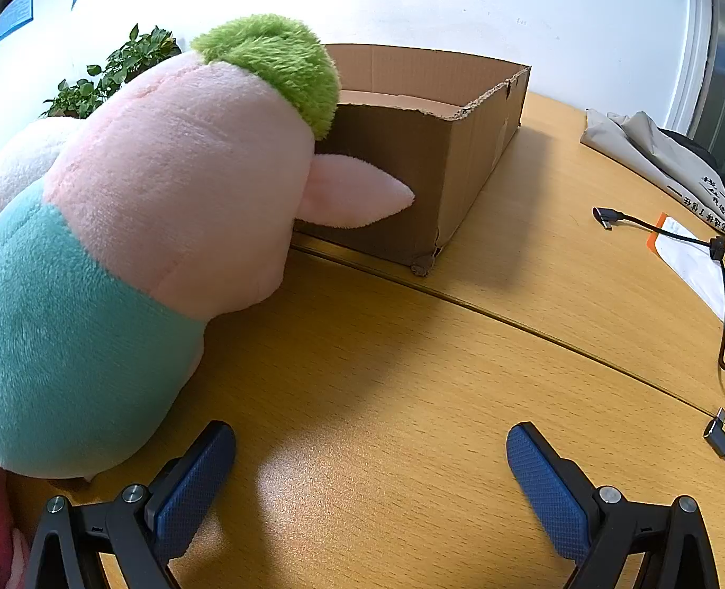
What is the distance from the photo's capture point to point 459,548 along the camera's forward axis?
0.081 metres

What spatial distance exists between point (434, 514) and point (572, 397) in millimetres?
79

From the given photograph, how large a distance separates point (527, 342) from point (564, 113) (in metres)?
0.616

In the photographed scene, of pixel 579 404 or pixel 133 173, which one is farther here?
pixel 579 404

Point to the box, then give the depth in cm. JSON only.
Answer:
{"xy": [429, 139], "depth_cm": 11.0}

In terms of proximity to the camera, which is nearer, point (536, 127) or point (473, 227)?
point (473, 227)

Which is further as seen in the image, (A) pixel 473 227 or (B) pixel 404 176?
(A) pixel 473 227

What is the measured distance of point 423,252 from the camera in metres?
0.154

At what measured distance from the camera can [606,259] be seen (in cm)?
17.7

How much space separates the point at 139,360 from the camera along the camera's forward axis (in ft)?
0.247

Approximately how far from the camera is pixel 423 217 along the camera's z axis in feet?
0.456

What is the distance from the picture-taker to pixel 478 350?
0.439ft

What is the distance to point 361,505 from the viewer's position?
9.3cm

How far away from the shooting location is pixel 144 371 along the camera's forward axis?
0.077 meters

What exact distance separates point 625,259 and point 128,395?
0.285m

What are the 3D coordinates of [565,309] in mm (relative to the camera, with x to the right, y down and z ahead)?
(107, 5, 148)

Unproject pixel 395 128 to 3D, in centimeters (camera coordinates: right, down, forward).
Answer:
(1.2, -6.4, 11.2)

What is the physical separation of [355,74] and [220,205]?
1.485 ft
